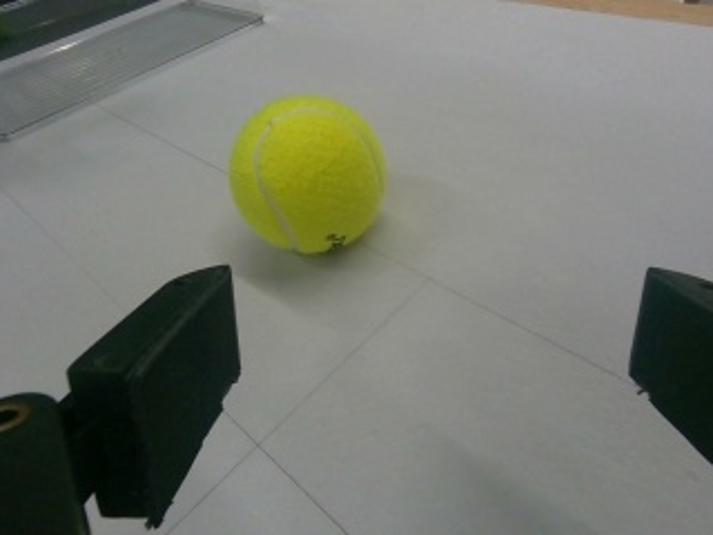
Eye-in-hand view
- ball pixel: (308,170)
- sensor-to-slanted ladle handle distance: not in view
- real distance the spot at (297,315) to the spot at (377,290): 3.5 centimetres
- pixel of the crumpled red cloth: can't see any crumpled red cloth
